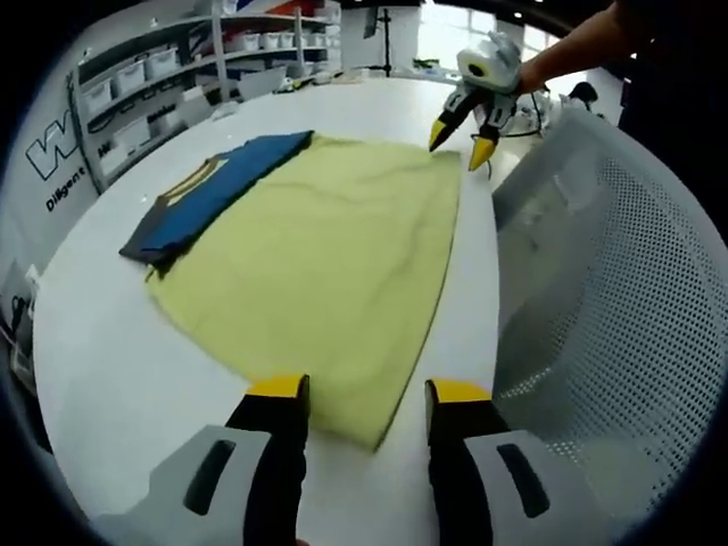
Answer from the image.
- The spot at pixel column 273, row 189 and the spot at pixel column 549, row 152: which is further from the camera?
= spot at pixel column 273, row 189
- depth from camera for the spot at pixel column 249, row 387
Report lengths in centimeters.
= 12.3
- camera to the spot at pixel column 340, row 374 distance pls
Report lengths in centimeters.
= 13.1
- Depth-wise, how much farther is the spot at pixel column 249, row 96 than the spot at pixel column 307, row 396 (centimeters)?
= 95.5
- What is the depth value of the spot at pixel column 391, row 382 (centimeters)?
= 12.8
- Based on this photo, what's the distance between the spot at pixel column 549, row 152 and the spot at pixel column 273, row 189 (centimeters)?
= 31.8
